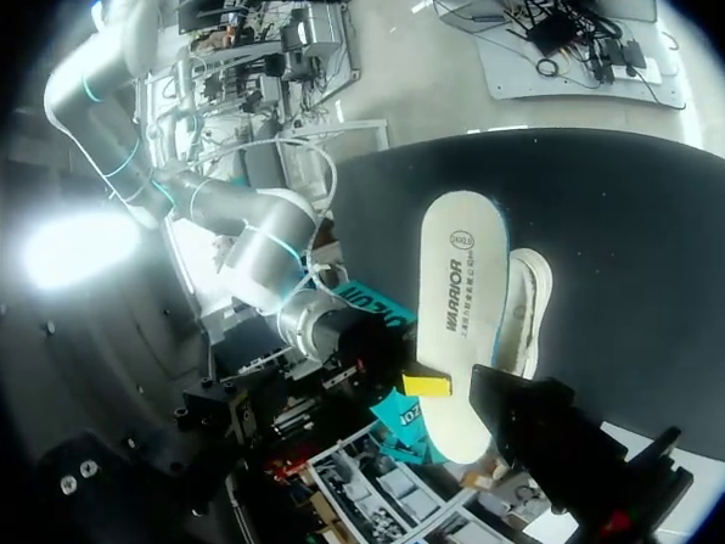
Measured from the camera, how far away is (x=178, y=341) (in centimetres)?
401.8

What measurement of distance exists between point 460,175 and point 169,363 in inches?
190.40

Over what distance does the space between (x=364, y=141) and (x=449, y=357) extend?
1.732 meters

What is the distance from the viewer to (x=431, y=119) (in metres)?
1.101

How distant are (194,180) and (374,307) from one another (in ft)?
1.628

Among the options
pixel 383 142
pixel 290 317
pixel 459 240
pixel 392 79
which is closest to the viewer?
pixel 459 240

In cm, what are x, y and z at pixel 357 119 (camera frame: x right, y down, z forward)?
(-5.5, -108.3, 160.2)

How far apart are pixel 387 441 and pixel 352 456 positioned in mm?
588

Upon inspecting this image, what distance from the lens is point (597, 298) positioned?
20.9 centimetres

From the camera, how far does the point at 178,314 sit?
4.272 m

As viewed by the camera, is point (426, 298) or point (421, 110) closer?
point (426, 298)

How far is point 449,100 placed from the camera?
957 mm

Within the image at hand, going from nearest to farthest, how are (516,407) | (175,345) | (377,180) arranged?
(516,407) < (377,180) < (175,345)

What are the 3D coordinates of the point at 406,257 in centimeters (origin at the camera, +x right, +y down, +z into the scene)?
(9.1, -3.0, 52.3)

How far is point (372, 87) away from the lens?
52.05 inches

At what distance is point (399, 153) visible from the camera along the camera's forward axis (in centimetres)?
42.0

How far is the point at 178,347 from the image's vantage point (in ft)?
12.919

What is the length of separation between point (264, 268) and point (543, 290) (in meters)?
0.358

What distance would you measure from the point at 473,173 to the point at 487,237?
229mm

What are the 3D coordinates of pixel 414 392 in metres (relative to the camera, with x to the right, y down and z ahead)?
(0.043, 0.102, 0.198)

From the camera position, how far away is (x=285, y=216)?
34.0 cm

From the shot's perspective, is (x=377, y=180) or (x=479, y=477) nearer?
(x=377, y=180)

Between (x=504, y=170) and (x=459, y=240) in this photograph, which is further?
(x=504, y=170)
